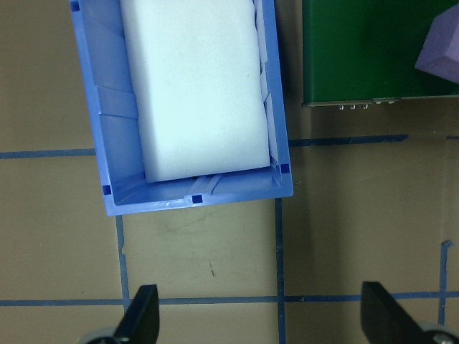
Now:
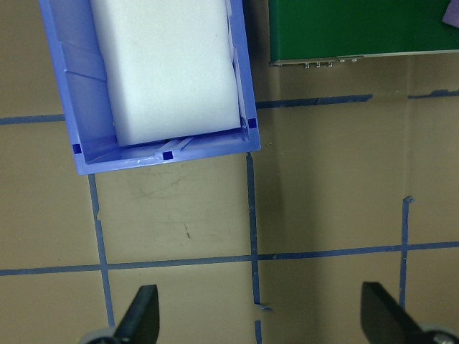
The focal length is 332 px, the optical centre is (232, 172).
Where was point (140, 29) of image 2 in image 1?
[173, 69]
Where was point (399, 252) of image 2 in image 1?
[437, 299]
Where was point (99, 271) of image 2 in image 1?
[121, 306]
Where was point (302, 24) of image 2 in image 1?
[336, 65]
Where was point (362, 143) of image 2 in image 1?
[397, 184]
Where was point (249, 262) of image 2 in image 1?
[276, 304]
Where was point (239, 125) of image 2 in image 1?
[268, 164]
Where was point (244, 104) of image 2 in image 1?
[278, 149]
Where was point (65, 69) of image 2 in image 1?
[99, 111]
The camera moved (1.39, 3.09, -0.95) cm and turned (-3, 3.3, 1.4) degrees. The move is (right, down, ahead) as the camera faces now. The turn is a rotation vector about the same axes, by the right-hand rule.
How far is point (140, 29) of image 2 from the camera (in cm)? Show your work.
Match in image 1: (173, 69)
Lens distortion: small
Without the rotation = (173, 69) rotated by (3, -3.3, -1.4) degrees = (149, 50)
Disparity in y = 50 - 29 = 21 px
Pixels from centre = 50 - 172 = -122 px
Depth = (focal length · move down - pixels from centre · move ahead) / disparity = (332 · 3.09 - (-122) · (-0.95)) / 21 = (1025.88 - 115.9) / 21 = 909.98 / 21 = 43.3 cm
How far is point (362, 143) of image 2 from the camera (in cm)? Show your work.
Match in image 1: (397, 184)
Lens distortion: small
Without the rotation = (397, 184) rotated by (3, -3.3, -1.4) degrees = (374, 163)
Disparity in y = 163 - 143 = 20 px
Pixels from centre = 163 - 172 = -9 px
Depth = (focal length · move down - pixels from centre · move ahead) / disparity = (332 · 3.09 - (-9) · (-0.95)) / 20 = (1025.88 - 8.55) / 20 = 1017.33 / 20 = 50.9 cm
